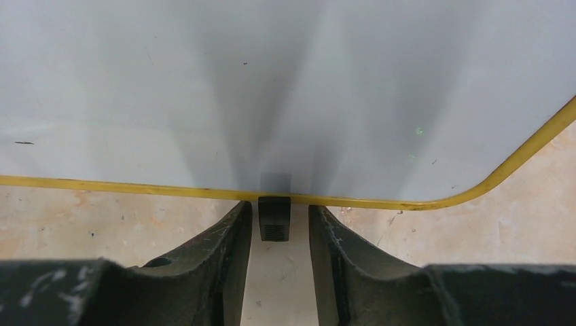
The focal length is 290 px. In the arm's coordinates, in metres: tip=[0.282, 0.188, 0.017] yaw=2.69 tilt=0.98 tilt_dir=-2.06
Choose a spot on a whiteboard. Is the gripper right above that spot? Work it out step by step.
Whiteboard: pixel (373, 100)
Where the gripper would land: (280, 205)
Gap right in the image: about 0.024 m
Gap up in the image: about 0.031 m
Image right, in the arm's axes = (cos(yaw), sin(yaw)) = (cos(2.69), sin(2.69)) = (-0.900, 0.436)
Image up, in the arm's axes = (-sin(yaw), cos(yaw)) = (-0.436, -0.900)
Move = gap right * image right + gap up * image up = 0.024 * (-0.900, 0.436) + 0.031 * (-0.436, -0.900) = (-0.035, -0.017) m
Target = tip + move = (0.282, 0.188) + (-0.035, -0.017) = (0.247, 0.171) m
Length of the move = sqrt((-0.035)^2 + (-0.017)^2) = 0.039 m
Lined up (within 0.02 m)? 0.039 >= 0.02, so no
